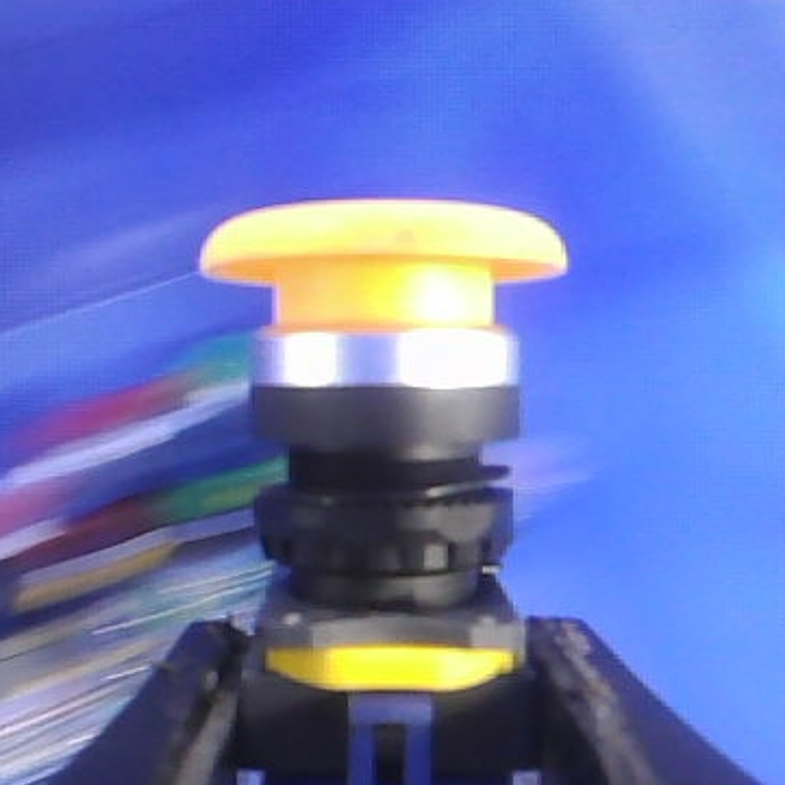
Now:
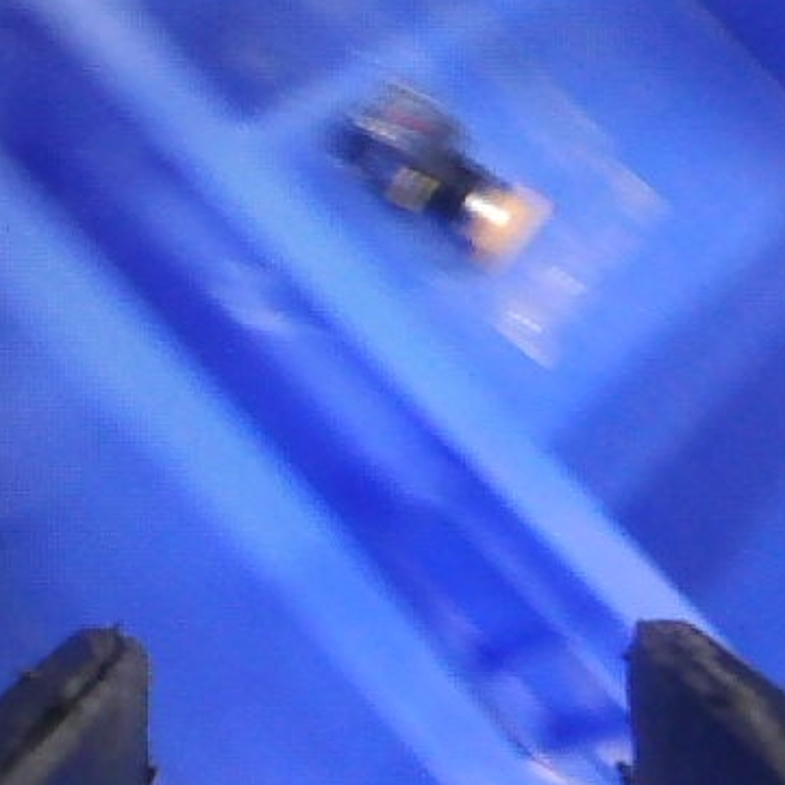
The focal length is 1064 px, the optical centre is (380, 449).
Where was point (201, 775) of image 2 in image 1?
hidden
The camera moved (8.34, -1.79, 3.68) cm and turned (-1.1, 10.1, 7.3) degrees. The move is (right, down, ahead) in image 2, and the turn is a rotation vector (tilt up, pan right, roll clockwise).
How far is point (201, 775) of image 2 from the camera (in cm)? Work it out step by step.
In image 1: hidden, so can't triangulate
Depth by eye ≈ 30.1 cm
